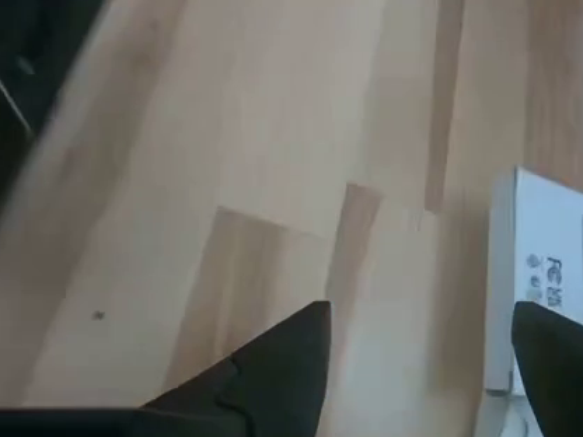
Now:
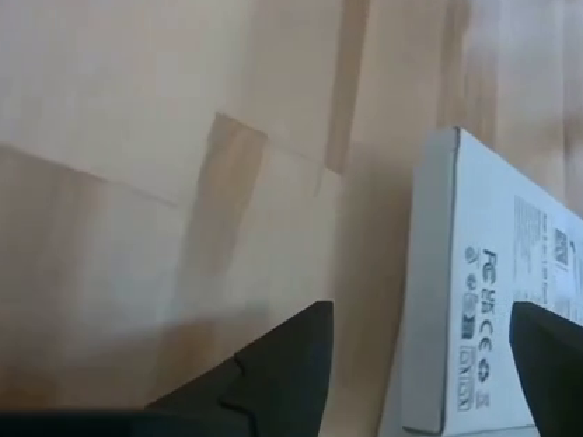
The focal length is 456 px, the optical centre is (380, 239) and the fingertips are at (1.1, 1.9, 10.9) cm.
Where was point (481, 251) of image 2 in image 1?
[544, 258]
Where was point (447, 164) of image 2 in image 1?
[508, 194]
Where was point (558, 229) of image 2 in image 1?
out of view
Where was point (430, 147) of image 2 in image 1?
[499, 184]
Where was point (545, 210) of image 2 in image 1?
out of view
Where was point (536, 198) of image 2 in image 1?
out of view
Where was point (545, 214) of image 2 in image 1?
out of view
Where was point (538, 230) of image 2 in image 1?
out of view
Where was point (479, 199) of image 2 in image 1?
[538, 216]
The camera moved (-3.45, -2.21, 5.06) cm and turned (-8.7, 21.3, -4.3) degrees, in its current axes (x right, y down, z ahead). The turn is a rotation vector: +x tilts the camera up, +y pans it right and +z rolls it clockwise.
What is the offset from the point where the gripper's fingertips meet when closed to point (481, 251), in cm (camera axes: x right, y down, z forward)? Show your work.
In image 1: (544, 258)
Lens distortion: small
Without the rotation = (544, 258) rotated by (8.7, -21.3, 4.3) degrees = (369, 194)
Disparity in x = 369 − 481 = -112 px
Pixels from centre = 369 − 380 = -11 px
Depth = (focal length × move right − pixels from centre × move ahead) / disparity = (456 × (-3.45) − (-11) × 5.06) / (-112) = (-1573.2 − (-55.66)) / (-112) = -1517.54 / (-112) = 13.5 cm
Right of the camera = (x − centre x) × depth / focal length = (481 − 380) × 13.5 / 456 = 3.0 cm
Down from the camera = (y − centre y) × depth / focal length = (251 − 239) × 13.5 / 456 = 0.4 cm
From the fingertips = (right, down, depth) − fingertips = (3.0, 0.4, 13.5) − (1.1, 1.9, 10.9) = (1.9, -1.5, 2.6) cm
Between the fingers? no
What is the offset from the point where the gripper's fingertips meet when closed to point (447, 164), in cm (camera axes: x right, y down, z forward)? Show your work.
In image 1: (508, 194)
Lens distortion: small
Without the rotation = (508, 194) rotated by (8.7, -21.3, 4.3) degrees = (342, 128)
Disparity in x = 342 − 447 = -105 px
Pixels from centre = 342 − 380 = -38 px
Depth = (focal length × move right − pixels from centre × move ahead) / disparity = (456 × (-3.45) − (-38) × 5.06) / (-105) = (-1573.2 − (-192.28)) / (-105) = -1380.92 / (-105) = 13.2 cm
Right of the camera = (x − centre x) × depth / focal length = (447 − 380) × 13.2 / 456 = 1.9 cm
Down from the camera = (y − centre y) × depth / focal length = (164 − 239) × 13.2 / 456 = -2.2 cm
From the fingertips = (right, down, depth) − fingertips = (1.9, -2.2, 13.2) − (1.1, 1.9, 10.9) = (0.8, -4.1, 2.3) cm
Between the fingers? no
